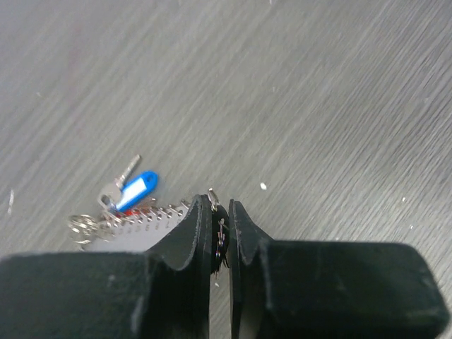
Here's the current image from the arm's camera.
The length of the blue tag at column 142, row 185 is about 1.8 in.
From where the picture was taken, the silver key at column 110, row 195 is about 9.4 in away.
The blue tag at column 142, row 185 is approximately 0.7 in in width.
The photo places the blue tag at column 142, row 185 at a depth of 8.8 in.
